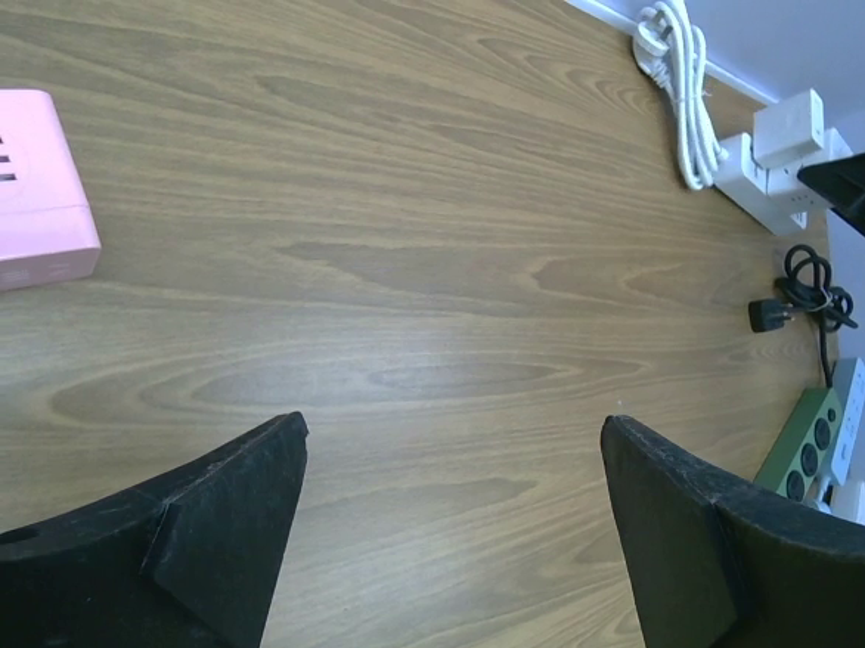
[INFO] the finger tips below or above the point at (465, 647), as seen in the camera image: above
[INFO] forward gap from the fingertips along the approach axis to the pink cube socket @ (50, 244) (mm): 81
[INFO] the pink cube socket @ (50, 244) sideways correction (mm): left 147
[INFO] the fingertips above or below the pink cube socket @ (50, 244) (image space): below
